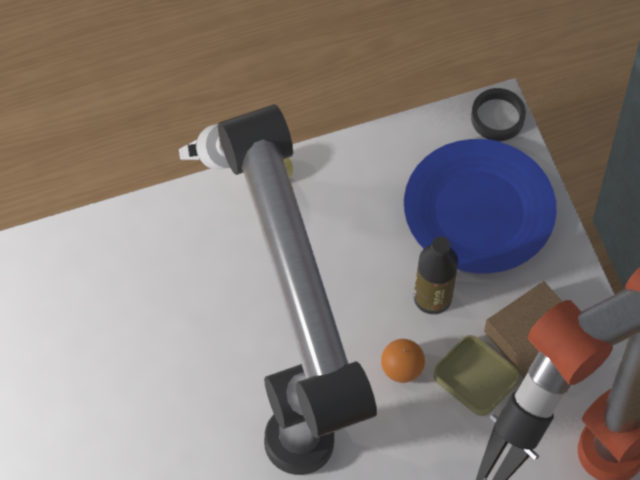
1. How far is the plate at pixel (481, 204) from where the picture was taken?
approx. 4.52 m
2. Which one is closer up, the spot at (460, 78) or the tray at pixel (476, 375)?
the tray at pixel (476, 375)
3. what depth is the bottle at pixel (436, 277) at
approx. 4.31 m
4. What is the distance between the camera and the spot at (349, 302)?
approx. 4.43 m
